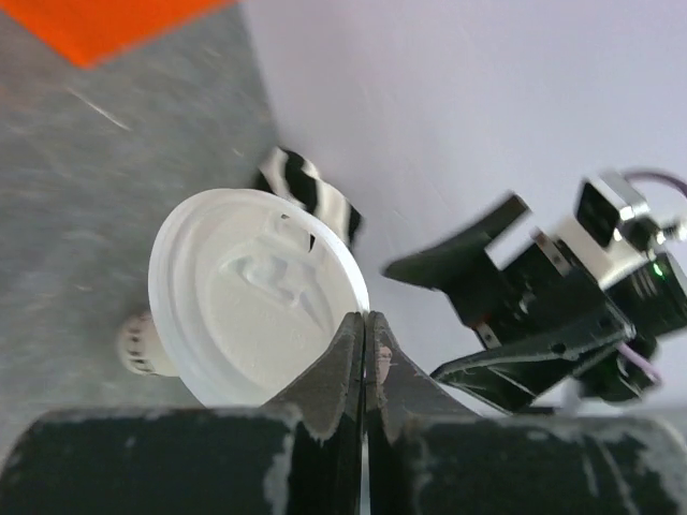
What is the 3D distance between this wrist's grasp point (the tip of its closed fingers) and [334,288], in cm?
1.5

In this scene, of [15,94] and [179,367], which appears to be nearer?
[179,367]

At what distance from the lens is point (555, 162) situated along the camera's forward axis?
73.3 centimetres

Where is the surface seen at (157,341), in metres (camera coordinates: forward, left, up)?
(0.435, 0.170, -0.077)

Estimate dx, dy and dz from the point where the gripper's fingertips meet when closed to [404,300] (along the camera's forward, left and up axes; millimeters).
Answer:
(747, -112, -65)

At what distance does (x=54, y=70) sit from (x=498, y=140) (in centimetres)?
60.9

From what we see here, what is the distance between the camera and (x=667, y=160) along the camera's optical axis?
67.9 cm

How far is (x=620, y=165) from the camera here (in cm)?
70.3

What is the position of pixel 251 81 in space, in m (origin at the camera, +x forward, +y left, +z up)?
(0.779, 0.151, 0.293)

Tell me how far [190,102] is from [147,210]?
0.185m

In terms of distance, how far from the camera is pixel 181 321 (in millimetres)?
180

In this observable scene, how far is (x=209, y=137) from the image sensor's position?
0.650 metres

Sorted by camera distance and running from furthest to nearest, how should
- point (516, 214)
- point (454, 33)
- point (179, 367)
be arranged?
1. point (454, 33)
2. point (516, 214)
3. point (179, 367)

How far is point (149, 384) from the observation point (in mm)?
483

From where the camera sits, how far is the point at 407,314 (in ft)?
2.961

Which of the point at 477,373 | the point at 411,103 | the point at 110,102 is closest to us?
the point at 477,373

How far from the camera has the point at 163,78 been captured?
586mm

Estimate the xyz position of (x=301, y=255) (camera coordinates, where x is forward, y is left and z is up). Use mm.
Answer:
(159, 14, 1)

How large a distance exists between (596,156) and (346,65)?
0.439 m

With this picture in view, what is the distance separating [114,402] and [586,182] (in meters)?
0.446

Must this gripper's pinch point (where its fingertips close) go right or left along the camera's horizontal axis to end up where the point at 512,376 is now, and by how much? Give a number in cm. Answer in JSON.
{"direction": "right", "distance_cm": 10.5}

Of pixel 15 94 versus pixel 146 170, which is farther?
pixel 146 170

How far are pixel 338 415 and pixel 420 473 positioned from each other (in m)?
0.040

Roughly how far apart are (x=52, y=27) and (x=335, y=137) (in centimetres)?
47.9

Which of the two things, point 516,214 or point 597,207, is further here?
point 516,214

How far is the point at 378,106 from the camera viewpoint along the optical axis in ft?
2.628

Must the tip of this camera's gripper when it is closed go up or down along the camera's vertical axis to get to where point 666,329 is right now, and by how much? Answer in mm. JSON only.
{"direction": "down", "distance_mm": 38}
